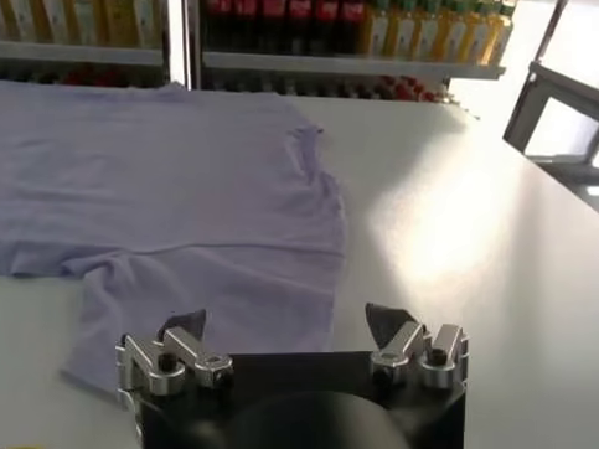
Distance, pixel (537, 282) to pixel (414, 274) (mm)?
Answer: ~103 mm
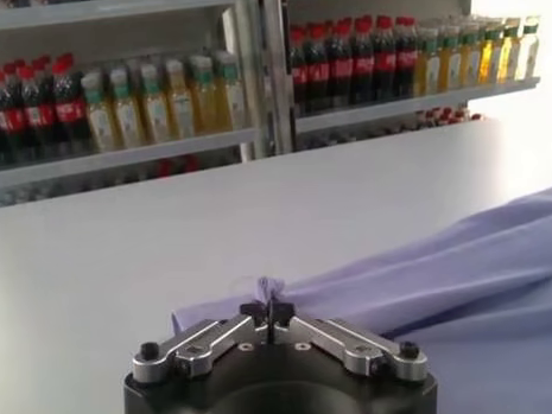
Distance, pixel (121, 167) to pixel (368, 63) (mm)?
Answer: ~829 mm
